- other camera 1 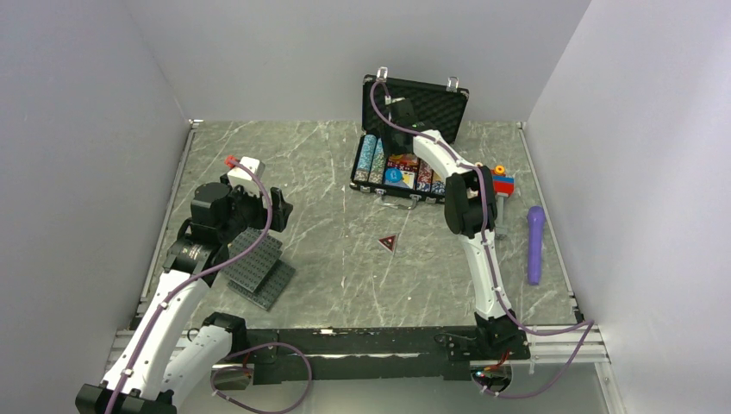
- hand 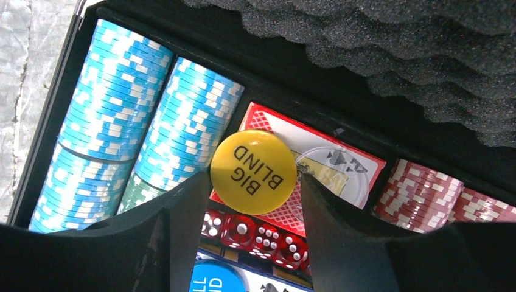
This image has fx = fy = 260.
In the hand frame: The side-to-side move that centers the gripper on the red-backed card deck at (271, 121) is 1.0 cm to the right.
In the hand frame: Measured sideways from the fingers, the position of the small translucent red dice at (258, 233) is 0.3 cm to the right.
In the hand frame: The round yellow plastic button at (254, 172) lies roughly 0.4 cm from the fingertips.
